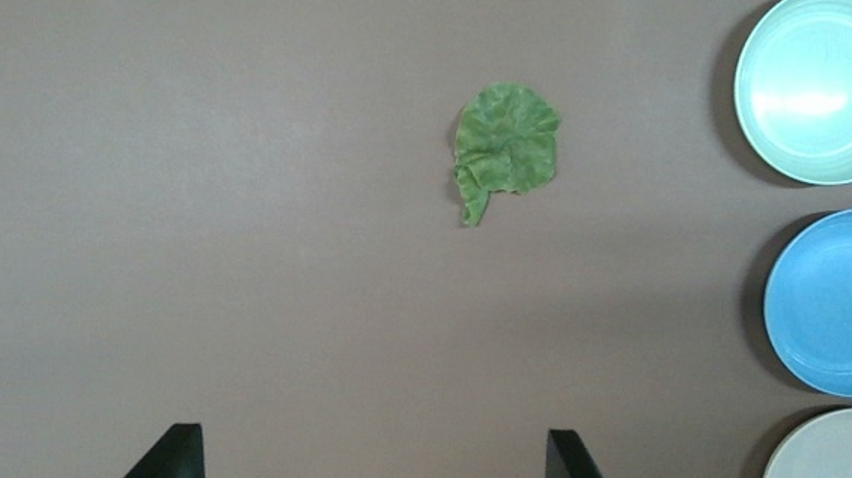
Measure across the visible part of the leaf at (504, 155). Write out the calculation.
True size ~ 10.3 cm
Edge pixels: (455, 151), (554, 160)
Apparent size = sqrt((554 - 455)**2 + (160 - 151)**2) = 99 px
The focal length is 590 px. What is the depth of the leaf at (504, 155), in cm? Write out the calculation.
Depth = focal length * true size / apparent size = 590 * 10.3 / 99 = 61.4 cm
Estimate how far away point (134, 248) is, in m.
0.62
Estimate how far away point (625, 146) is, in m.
0.60
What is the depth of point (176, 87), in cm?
60.3
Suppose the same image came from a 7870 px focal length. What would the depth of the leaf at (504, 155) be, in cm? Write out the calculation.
Depth = focal length * true size / apparent size = 7870 * 10.3 / 99 = 818.8 cm
